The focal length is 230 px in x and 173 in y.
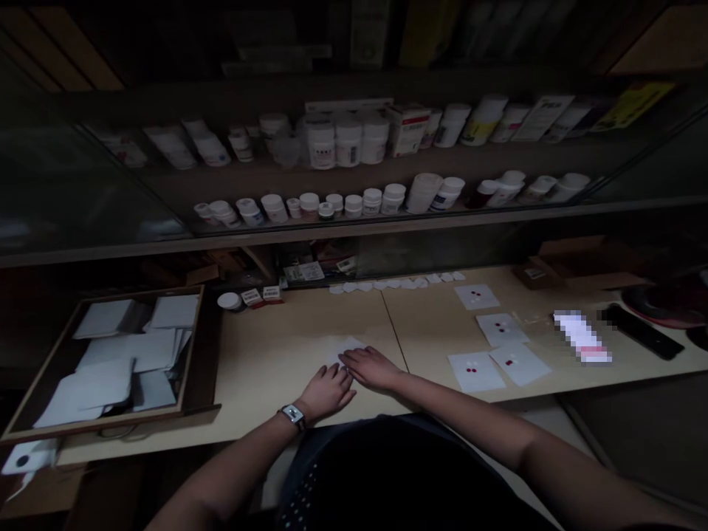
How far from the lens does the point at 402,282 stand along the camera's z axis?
71.0cm

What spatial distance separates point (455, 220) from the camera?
1.514 feet

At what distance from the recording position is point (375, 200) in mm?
423

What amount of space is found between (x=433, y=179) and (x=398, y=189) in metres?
0.06

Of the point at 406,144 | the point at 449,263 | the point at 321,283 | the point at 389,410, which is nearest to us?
the point at 406,144

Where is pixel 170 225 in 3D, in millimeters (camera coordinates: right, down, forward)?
(-322, -92, 388)

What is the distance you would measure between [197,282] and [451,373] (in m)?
0.75

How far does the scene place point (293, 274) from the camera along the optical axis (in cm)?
67.3

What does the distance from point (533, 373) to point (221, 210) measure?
0.82 meters

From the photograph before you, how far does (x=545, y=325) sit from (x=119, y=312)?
3.527 ft

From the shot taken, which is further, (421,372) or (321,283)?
(321,283)

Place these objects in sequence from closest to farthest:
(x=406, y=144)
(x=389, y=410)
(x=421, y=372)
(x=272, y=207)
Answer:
1. (x=406, y=144)
2. (x=272, y=207)
3. (x=421, y=372)
4. (x=389, y=410)

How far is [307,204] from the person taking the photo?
1.323ft

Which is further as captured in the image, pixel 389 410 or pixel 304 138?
pixel 389 410

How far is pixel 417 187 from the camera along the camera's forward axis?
1.367 feet

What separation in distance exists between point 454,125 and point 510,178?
6.24 inches

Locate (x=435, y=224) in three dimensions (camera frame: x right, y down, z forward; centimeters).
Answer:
(15.4, -10.4, 46.0)

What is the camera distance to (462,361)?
584 millimetres

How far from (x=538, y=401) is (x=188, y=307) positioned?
67.43 inches

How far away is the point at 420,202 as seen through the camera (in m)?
0.45

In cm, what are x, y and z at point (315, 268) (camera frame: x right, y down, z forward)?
(-11.5, 1.1, 68.5)

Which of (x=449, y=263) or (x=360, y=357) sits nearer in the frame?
(x=360, y=357)

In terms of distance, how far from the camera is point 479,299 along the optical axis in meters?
0.69
